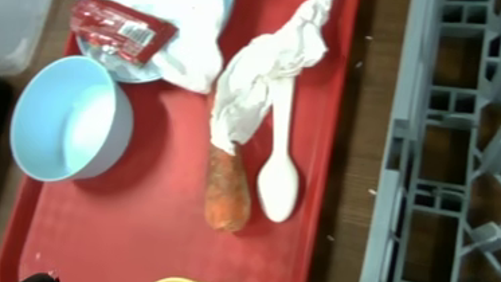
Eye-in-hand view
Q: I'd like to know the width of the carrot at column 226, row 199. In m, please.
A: approximately 0.032 m
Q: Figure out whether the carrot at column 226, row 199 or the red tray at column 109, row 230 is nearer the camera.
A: the carrot
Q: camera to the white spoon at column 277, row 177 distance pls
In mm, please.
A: approximately 349 mm
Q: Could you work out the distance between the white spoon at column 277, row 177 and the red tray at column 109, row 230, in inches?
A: approximately 6.6 in
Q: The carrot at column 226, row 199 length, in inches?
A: approximately 2.3 in
